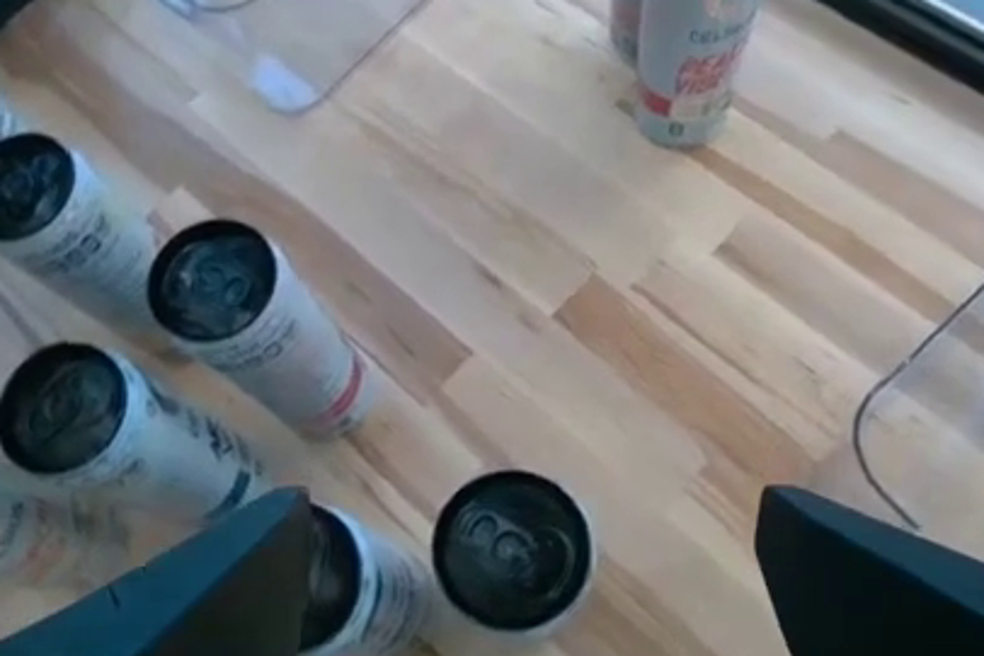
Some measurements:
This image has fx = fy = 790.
Q1. How wide should I open the fingers to get around the white can seen at (238, 308)?
A1. I'd estimate 51 millimeters.

Q2. Quick one: is the soda can seen at (103, 434) under 100 millimeters wide? Yes or no?
A2. Yes.

Q3. Tell me how far it is between the white can seen at (238, 308) and the soda can seen at (103, 434).
A3. I get 70 millimeters.

